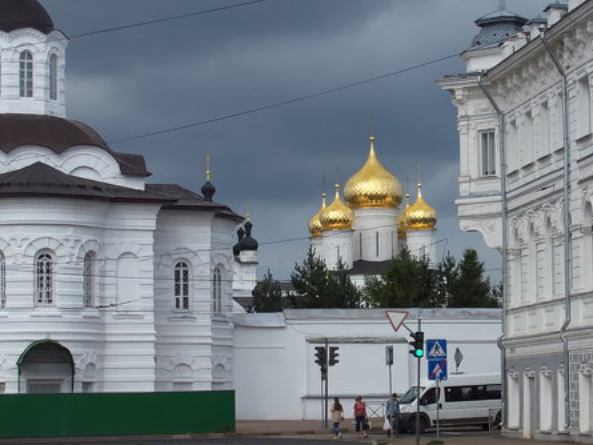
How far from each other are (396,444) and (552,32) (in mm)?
11255

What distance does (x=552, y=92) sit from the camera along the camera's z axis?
150ft

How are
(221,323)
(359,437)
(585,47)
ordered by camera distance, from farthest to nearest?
(221,323) → (359,437) → (585,47)

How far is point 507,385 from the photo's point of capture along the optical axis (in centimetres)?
5069

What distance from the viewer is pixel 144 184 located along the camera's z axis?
252ft

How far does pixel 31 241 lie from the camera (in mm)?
67814

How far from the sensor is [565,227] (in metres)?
44.2

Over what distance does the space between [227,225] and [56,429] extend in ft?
54.4

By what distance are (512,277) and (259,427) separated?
20824 millimetres

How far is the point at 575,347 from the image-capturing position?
43597 millimetres

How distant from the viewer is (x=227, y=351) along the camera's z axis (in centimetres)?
7628

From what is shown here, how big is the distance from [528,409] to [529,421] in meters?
0.33

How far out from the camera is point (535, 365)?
4746cm

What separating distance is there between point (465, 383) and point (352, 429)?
6117 millimetres

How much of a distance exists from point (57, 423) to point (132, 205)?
11.4m

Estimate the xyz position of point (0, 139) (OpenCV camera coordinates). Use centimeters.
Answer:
(-1206, -341, 7342)

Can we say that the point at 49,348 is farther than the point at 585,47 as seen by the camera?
Yes

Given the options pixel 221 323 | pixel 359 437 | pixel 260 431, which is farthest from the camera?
pixel 221 323

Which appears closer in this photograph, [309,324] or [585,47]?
[585,47]

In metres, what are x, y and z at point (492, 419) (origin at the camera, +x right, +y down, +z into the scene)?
(6.74, 6.77, 61.14)

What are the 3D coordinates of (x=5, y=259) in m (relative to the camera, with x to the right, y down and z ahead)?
(-10.94, 1.38, 67.94)

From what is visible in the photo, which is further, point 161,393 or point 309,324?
point 309,324

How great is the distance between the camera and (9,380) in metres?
67.4
